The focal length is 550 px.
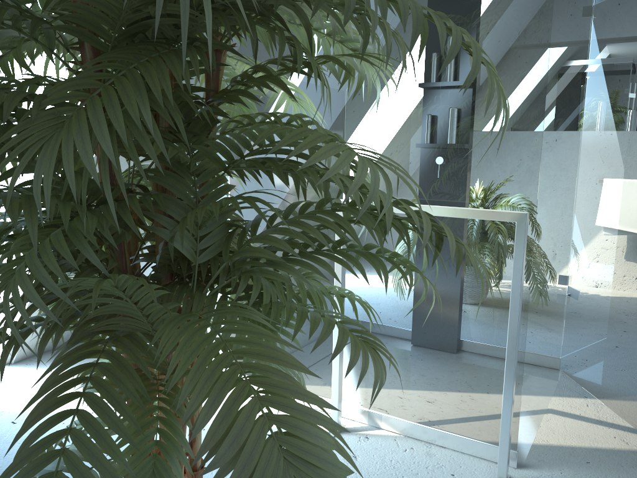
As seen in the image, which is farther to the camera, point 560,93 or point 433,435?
point 560,93

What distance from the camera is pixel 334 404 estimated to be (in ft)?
6.62

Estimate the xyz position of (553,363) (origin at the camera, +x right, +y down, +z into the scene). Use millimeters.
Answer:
(1146, 609, 2692)

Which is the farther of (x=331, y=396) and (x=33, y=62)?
(x=331, y=396)

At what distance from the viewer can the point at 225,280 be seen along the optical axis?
0.82 m

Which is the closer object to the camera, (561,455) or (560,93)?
(561,455)

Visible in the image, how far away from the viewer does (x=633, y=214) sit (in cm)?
214

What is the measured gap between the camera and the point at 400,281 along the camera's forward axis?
196cm

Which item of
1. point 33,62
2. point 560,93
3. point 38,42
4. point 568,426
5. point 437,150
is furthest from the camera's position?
point 560,93

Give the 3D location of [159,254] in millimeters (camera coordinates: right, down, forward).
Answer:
(-213, 21, 741)

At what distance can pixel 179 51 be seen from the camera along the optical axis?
2.35ft

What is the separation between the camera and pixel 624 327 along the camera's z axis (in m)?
2.18

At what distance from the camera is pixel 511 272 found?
1.76 metres

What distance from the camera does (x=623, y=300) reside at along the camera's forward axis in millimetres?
2193

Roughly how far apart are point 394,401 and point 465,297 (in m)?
0.49

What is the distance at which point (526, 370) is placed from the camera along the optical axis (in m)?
2.67

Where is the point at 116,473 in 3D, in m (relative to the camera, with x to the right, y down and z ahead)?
(-0.23, 0.27, 0.63)

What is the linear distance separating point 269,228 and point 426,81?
122cm

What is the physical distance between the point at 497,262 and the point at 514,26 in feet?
2.39

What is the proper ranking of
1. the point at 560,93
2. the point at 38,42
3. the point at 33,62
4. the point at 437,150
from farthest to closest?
the point at 560,93, the point at 437,150, the point at 33,62, the point at 38,42

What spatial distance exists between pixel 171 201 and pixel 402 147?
49.2 inches

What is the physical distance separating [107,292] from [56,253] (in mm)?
251

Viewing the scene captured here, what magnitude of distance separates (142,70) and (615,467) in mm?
1950
